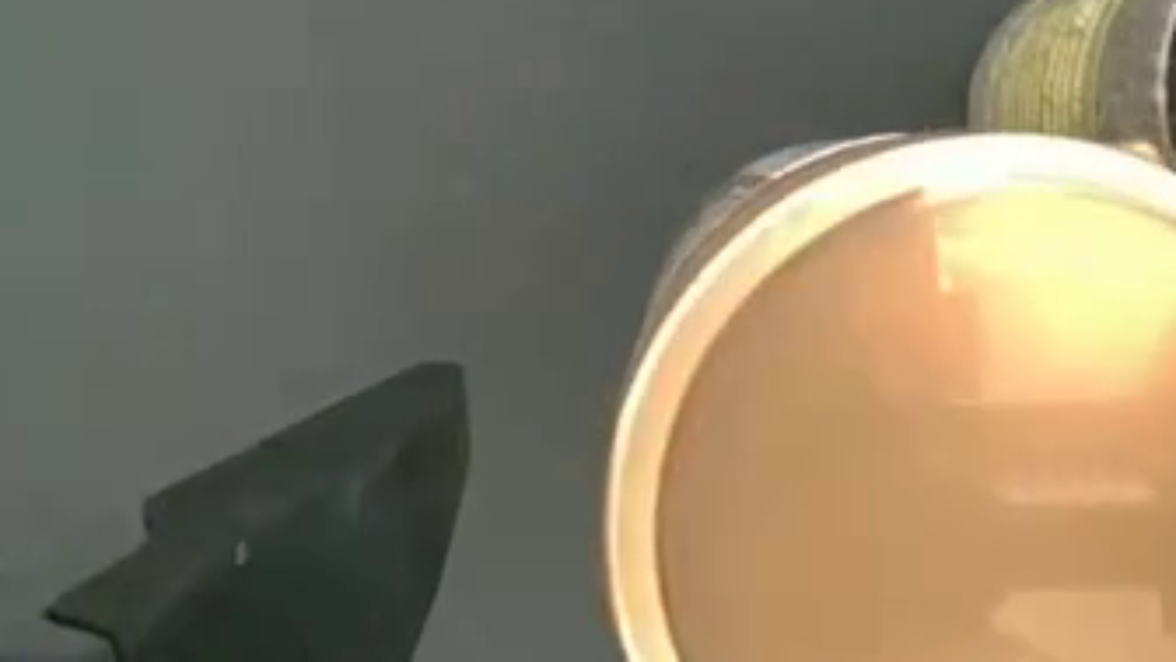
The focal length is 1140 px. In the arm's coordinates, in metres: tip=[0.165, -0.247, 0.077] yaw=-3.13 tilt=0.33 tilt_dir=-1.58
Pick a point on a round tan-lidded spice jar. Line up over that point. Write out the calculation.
Round tan-lidded spice jar: at (995, 474)
Spot straight below the gripper: (869, 410)
Gap right in the picture ≈ 0.006 m
Gap up in the picture ≈ 0.001 m
Picture right, in the arm's axes = (cos(yaw), sin(yaw)) = (cos(-3.13), sin(-3.13)) = (-1.000, -0.012)
Picture up, in the arm's axes = (-sin(yaw), cos(yaw)) = (0.012, -1.000)
Move = gap right × picture right + gap up × picture up = 0.006 × (-1.000, -0.012) + 0.001 × (0.012, -1.000) = (-0.006, -0.001) m
Goal = tip + move = (0.165, -0.247) + (-0.006, -0.001) = (0.159, -0.248) m
Length of the move = √((-0.006)² + (-0.001)²) = 0.006 m
Lined up before moving (within 0.02 m)? 0.006 < 0.02, so yes
